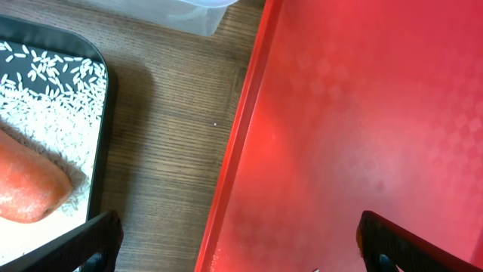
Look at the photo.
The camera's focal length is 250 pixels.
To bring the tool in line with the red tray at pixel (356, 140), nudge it right.
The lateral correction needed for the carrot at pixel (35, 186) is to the left.
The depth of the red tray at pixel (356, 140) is 21.7 centimetres.
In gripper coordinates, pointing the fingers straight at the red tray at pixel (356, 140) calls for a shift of 10.3 centimetres right and 2.6 centimetres down.
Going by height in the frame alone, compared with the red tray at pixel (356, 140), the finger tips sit lower.
